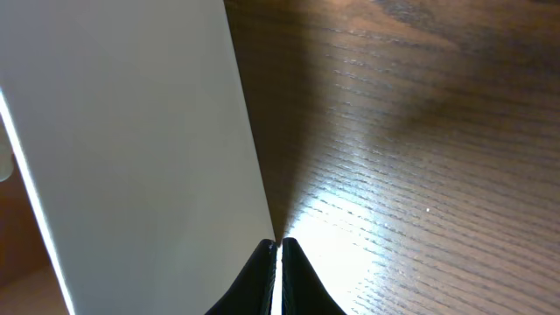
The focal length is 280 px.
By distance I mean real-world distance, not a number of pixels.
As the crow flies, point (413, 251) to point (502, 178) is 50mm.
In camera coordinates, point (548, 99) has a depth of 103mm.
From the lens, point (545, 28) is about 99mm away.
The distance from the camera to point (250, 283) is 66mm.
The estimated distance from point (471, 142) to point (250, 283) is 105mm.
distance from point (548, 99) to point (545, 28) is roughly 25mm
Along the camera's viewing axis, point (502, 178) is 114mm out.
In the depth comparison of point (243, 155) and point (471, 142), the closer one is point (471, 142).
